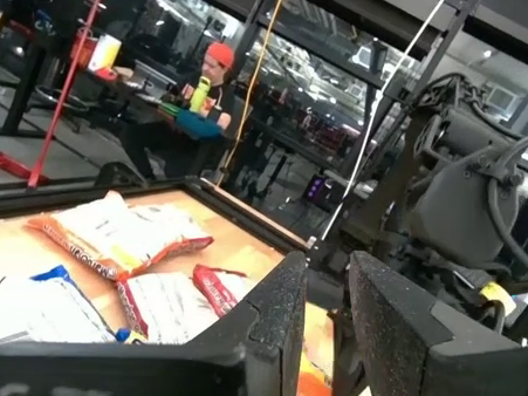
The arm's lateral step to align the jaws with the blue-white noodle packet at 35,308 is 19.4 centimeters to the left.
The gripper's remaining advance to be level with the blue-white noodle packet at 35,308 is 13.0 centimeters.
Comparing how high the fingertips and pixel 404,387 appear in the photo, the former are higher.
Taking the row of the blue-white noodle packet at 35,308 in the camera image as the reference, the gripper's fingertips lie above it.
